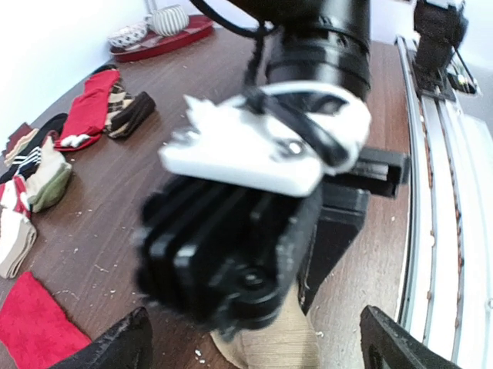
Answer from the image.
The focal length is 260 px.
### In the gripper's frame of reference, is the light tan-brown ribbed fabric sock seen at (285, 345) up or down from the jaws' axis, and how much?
0.032 meters down

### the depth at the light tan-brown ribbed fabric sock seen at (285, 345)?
around 0.115 meters

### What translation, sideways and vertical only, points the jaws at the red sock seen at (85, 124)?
0.262 meters left, 0.042 meters up

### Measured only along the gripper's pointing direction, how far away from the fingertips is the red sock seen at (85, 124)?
around 0.275 meters

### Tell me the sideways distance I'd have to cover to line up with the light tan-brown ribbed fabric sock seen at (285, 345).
0.015 meters right

